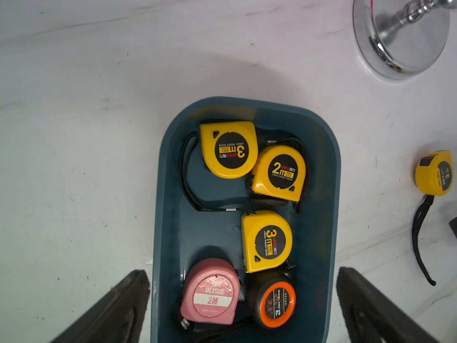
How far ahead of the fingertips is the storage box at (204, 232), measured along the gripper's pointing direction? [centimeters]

10.7 centimeters

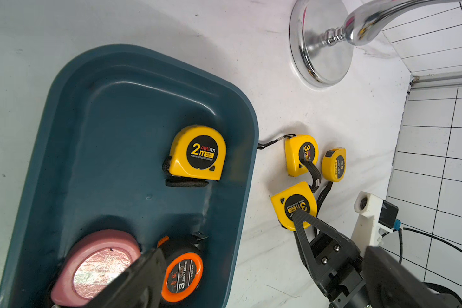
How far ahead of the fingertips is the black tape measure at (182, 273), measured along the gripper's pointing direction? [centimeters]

7.0 centimeters

